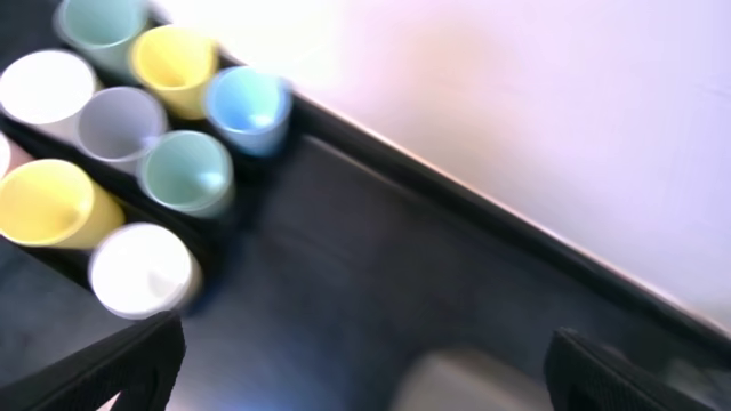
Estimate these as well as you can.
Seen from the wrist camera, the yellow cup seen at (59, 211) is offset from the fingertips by 274 millimeters to the left.
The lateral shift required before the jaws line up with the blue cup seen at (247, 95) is 120 millimeters to the left.
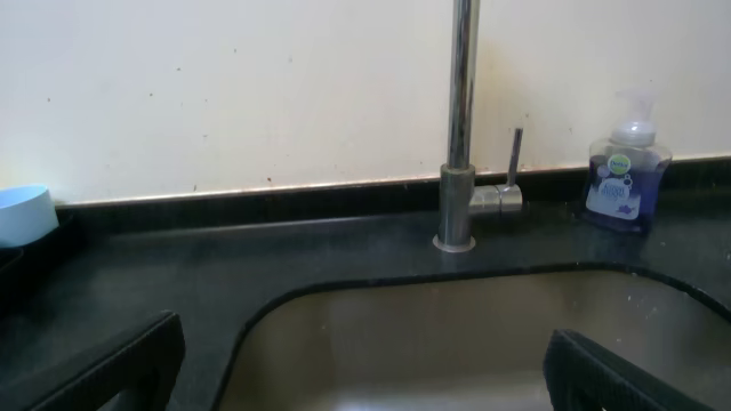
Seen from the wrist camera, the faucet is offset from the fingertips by 111 millimeters to the right.
